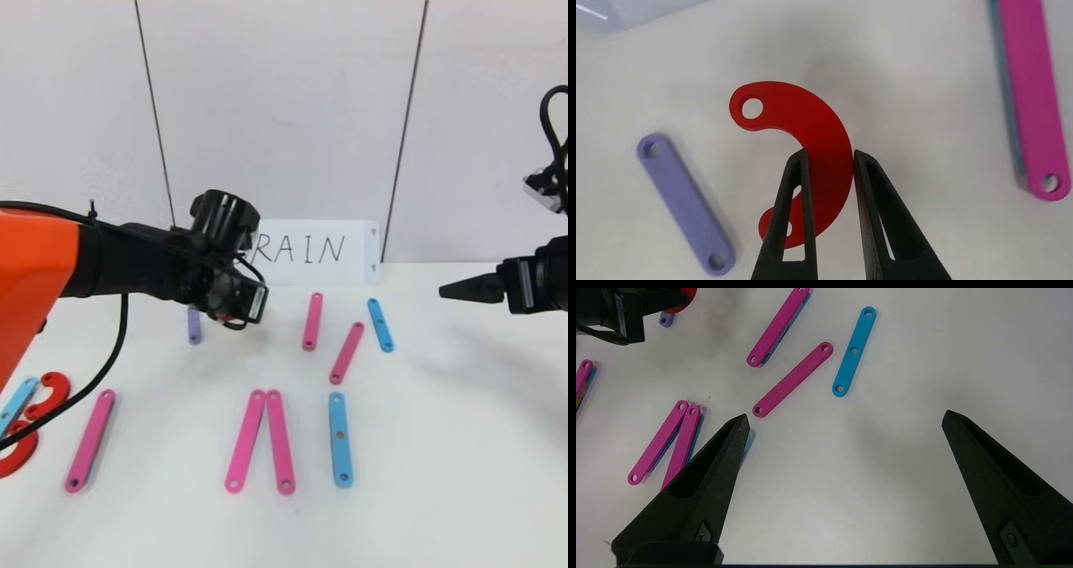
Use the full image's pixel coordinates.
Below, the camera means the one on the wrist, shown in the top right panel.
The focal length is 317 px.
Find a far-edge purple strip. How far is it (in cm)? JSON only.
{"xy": [686, 206], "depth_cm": 17.7}
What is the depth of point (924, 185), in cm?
17.1
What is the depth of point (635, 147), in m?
0.185
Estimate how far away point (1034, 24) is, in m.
0.161
